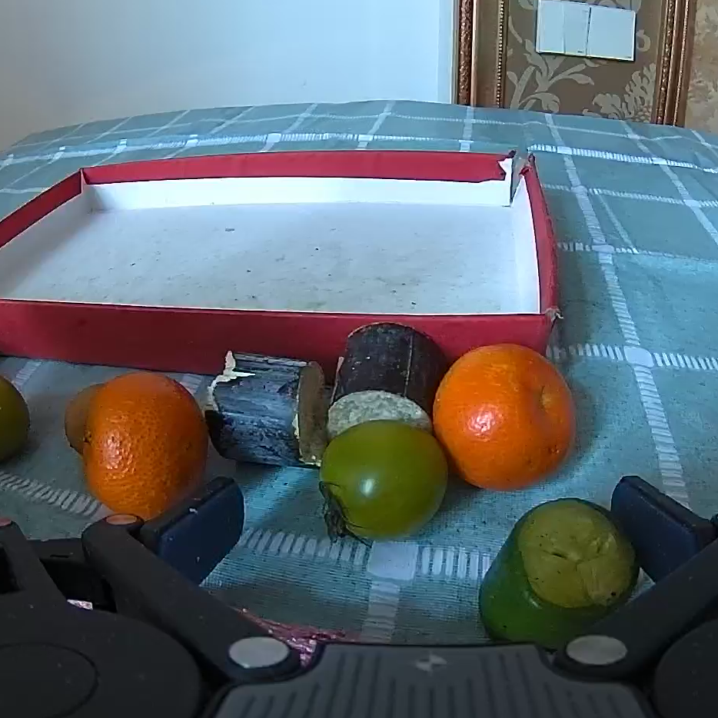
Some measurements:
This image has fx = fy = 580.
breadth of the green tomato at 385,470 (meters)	0.033
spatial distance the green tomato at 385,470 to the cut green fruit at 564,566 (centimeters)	5.0
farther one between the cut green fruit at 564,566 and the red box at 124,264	red box
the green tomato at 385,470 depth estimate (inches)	5.5
